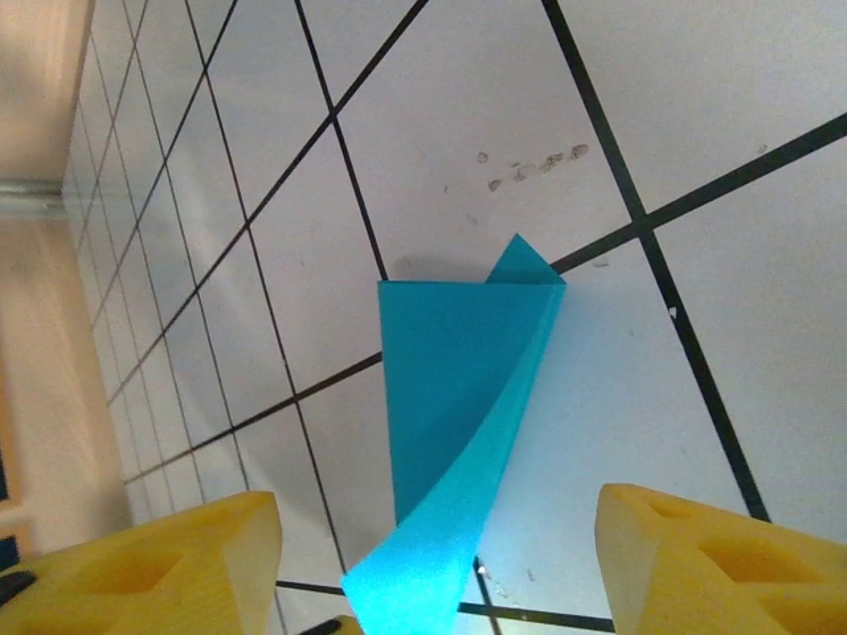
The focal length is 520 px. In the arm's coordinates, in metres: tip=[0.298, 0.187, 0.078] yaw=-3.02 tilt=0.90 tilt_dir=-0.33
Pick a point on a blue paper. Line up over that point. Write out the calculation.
Blue paper: at (463, 344)
Going straight down, the gripper lands at: (626, 431)
Error right in the picture ≈ -0.053 m
Error up in the picture ≈ 0.019 m
Picture right, in the arm's axes = (cos(yaw), sin(yaw)) = (cos(-3.02), sin(-3.02)) = (-0.993, -0.121)
Picture up, in the arm's axes = (-sin(yaw), cos(yaw)) = (0.121, -0.993)
Move = error right · picture right + error up · picture up = -0.053 · (-0.993, -0.121) + 0.019 · (0.121, -0.993) = (0.055, -0.012) m
Target = tip + move = (0.298, 0.187) + (0.055, -0.012) = (0.353, 0.175) m
Distance to move = √(0.055² + (-0.012)²) = 0.056 m
Lined up to begin with (within 0.02 m)? 0.056 ≥ 0.02, so no
